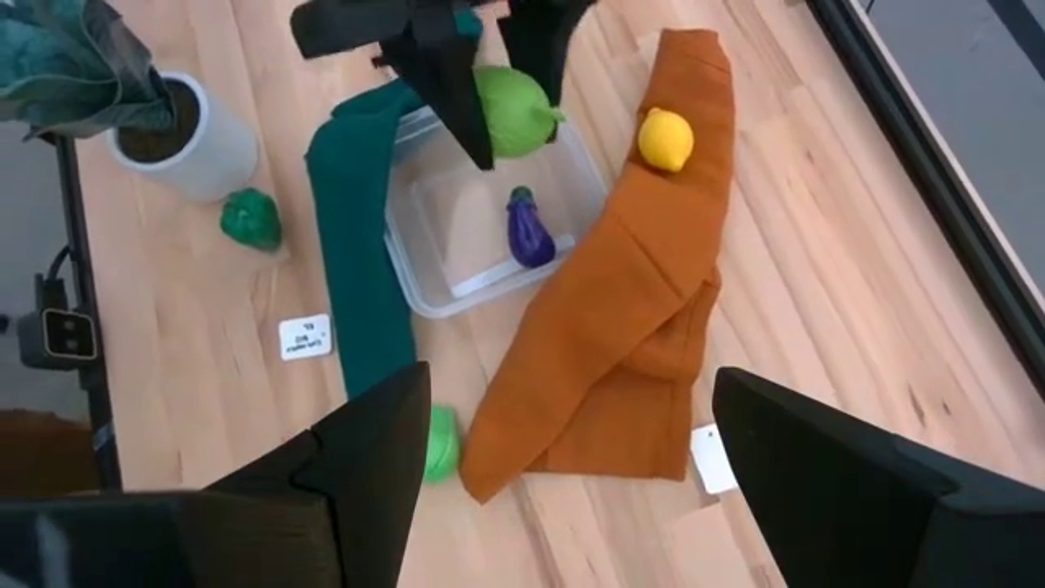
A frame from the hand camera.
[request] Quick one: is the yellow lemon under 3 centimeters wide? True or false?
[reply] false
[request] Depth check: which is nearer the camera, the white pot or the orange cloth? Reply in plain English.
[reply] The orange cloth is closer.
[request] Quick one: depth of the purple eggplant, in centimeters? Reply in plain English.
[reply] Somewhere near 43.3 centimeters.
